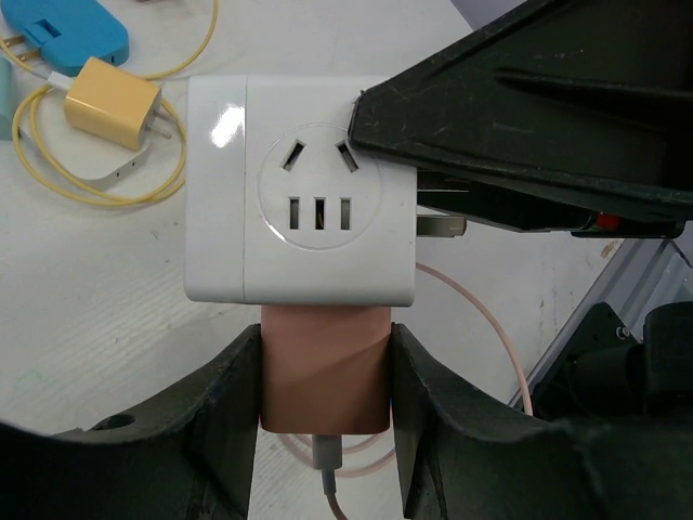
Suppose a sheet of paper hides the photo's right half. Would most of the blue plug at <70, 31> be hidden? no
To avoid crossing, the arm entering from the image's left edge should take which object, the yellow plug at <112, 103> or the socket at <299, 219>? the yellow plug
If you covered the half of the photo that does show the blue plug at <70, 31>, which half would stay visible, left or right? right
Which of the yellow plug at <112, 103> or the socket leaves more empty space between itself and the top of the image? the socket
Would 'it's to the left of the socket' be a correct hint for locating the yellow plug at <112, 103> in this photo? yes
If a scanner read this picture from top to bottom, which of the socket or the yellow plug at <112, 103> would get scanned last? the socket
